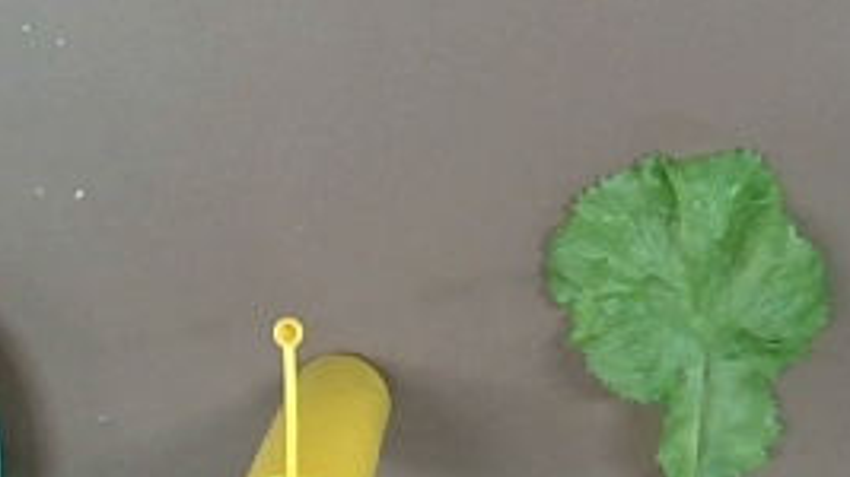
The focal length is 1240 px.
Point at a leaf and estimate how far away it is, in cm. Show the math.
Location: (686, 278)
Edges: (625, 172), (776, 444)
Apparent span = √((776 − 625)² + (444 − 172)²) = 311 px
Real span ≈ 14.4 cm
Depth = focal length × real span ÷ apparent span = 1240 × 14.4 ÷ 311 = 57.4 cm
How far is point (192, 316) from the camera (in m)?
0.56
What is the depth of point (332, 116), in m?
0.54
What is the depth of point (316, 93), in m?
0.54
